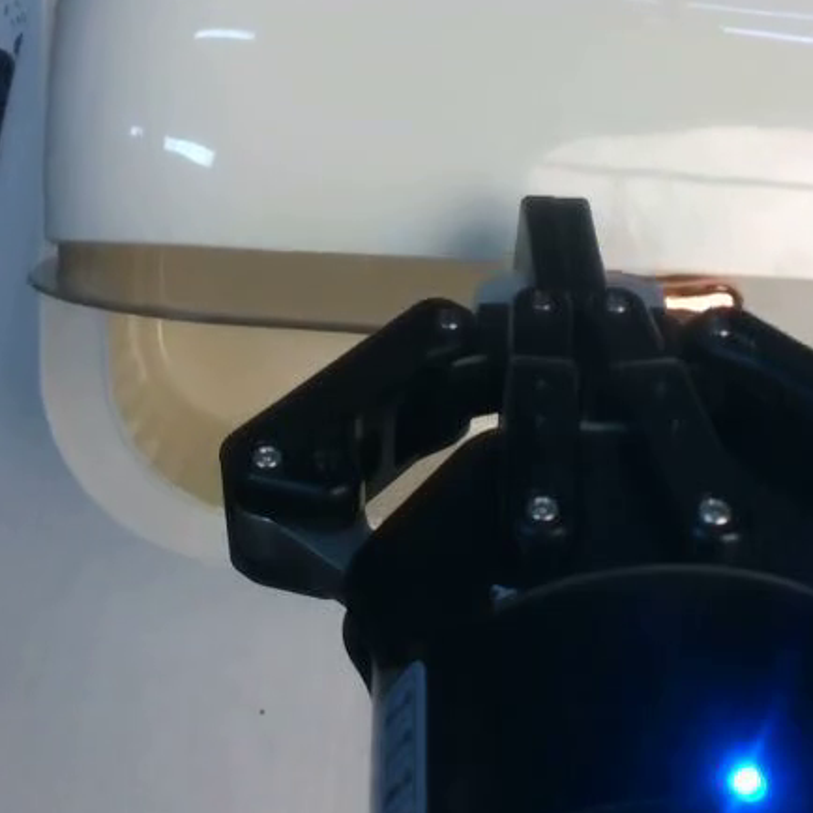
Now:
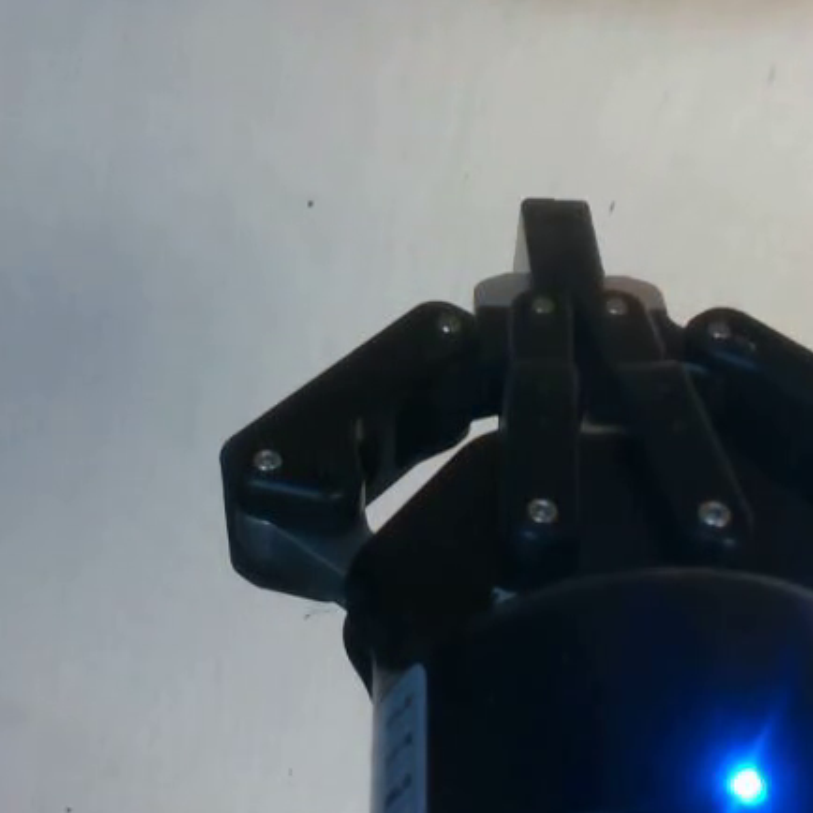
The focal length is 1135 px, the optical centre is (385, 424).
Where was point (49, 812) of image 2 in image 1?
out of view
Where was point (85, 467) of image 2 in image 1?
out of view
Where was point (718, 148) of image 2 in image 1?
hidden
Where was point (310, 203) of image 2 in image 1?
[263, 712]
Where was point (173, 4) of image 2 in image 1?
[172, 575]
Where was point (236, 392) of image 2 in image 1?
out of view
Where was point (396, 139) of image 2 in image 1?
[329, 664]
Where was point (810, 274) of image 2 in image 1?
hidden
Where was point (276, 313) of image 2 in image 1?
[233, 801]
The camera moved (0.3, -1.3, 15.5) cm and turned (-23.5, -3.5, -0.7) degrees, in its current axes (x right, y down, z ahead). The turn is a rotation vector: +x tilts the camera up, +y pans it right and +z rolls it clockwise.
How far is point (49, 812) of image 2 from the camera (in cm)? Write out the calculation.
In image 1: out of view, so can't triangulate
Depth: about 64.8 cm
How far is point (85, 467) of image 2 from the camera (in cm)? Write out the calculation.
In image 1: out of view, so can't triangulate
Depth: about 51.4 cm
